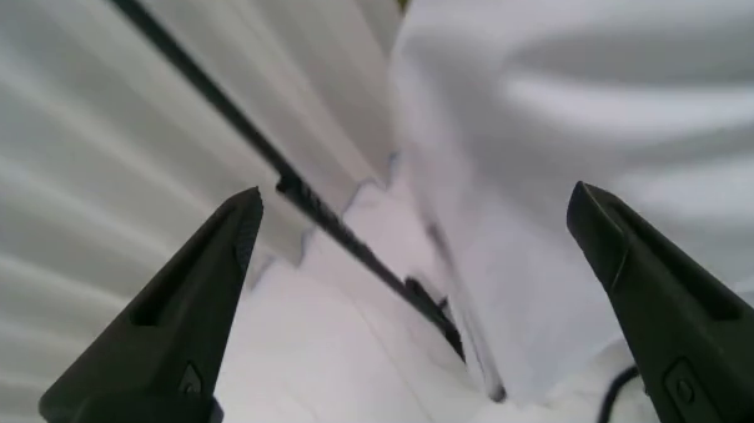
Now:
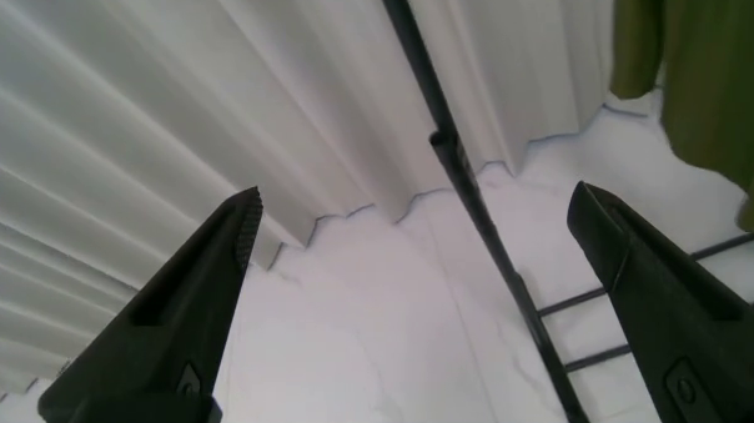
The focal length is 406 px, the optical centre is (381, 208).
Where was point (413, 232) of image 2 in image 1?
[312, 269]
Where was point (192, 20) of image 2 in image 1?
[13, 122]
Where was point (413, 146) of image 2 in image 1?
hidden
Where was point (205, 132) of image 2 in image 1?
[60, 232]
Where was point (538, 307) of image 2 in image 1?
[437, 302]
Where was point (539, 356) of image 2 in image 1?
[450, 346]
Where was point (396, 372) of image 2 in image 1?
[330, 408]
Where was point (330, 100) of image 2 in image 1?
[191, 167]
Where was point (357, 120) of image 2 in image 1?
[225, 179]
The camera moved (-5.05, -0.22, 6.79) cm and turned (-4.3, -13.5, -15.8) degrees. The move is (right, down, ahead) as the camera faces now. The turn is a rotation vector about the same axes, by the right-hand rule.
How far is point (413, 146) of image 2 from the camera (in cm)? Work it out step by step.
In image 1: hidden, so can't triangulate
Depth: about 127.2 cm
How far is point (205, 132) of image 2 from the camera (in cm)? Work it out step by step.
In image 1: (60, 232)
Lens distortion: small
Without the rotation = (60, 232) rotated by (4.3, 13.5, 15.8) degrees = (199, 136)
Disparity in x = 199 - 205 = -6 px, too small to triangulate
Depth: about 110.4 cm
